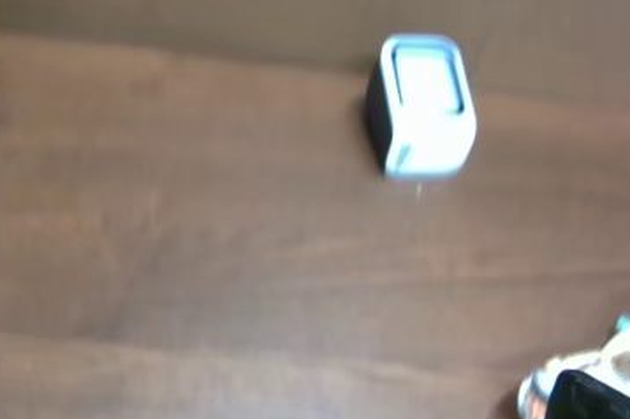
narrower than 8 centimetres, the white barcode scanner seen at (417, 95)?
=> No.
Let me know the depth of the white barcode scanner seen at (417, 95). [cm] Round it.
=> 57
